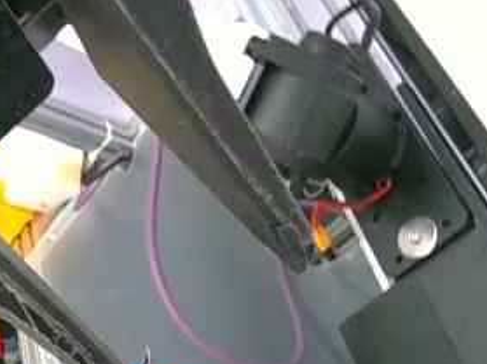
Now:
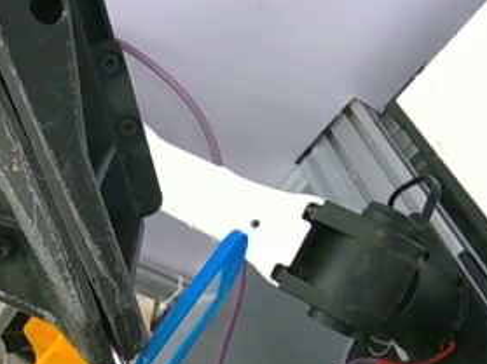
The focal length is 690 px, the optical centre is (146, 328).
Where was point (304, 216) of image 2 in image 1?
[246, 52]
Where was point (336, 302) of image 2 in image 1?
[273, 143]
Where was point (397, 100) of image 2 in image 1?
out of view
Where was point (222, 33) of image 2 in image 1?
out of view
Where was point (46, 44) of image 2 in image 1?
out of view
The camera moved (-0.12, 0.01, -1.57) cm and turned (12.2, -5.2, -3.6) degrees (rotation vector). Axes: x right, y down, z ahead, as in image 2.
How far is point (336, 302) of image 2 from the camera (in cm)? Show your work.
Same point in image 1: (273, 143)
Lens distortion: small
With the camera's turn undone = (273, 143) rotated by (-12.2, 5.2, 3.6) degrees = (341, 302)
Shift in x = 341 - 336 = 5 px, too small to triangulate
Depth by eye ≈ 45.1 cm
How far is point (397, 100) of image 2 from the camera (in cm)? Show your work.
Same point in image 1: out of view, so can't triangulate
Depth by eye ≈ 66.3 cm
